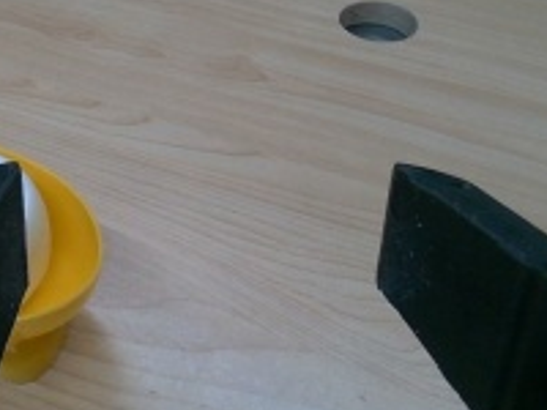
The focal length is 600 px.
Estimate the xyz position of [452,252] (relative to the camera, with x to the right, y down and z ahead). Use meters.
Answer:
(0.025, 0.007, 0.091)

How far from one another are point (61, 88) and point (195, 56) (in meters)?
0.086

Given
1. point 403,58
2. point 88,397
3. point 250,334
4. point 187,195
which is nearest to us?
point 88,397

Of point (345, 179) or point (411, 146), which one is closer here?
point (345, 179)

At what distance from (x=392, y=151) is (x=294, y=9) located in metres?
0.145

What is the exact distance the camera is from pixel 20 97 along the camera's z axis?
0.327 m

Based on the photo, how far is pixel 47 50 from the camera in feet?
1.178

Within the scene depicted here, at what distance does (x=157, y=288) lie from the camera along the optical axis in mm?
252

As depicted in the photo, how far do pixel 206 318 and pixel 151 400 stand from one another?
0.041 meters

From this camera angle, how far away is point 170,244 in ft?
0.880

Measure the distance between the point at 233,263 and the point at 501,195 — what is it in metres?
0.136

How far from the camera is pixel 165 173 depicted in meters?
0.297

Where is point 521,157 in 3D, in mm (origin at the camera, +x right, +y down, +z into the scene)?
(122, -25, 330)

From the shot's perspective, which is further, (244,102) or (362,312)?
(244,102)

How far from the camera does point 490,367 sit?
84 millimetres

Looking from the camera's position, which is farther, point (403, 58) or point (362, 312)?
point (403, 58)

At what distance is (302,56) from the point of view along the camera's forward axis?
374mm

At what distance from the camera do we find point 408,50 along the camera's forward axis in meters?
0.387

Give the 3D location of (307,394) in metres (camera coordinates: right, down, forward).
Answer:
(0.011, 0.071, 0.230)

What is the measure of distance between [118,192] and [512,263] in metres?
0.231

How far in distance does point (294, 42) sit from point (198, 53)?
0.062 m

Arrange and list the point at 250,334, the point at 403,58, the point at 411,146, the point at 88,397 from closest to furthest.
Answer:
1. the point at 88,397
2. the point at 250,334
3. the point at 411,146
4. the point at 403,58

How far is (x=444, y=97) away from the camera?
359 millimetres
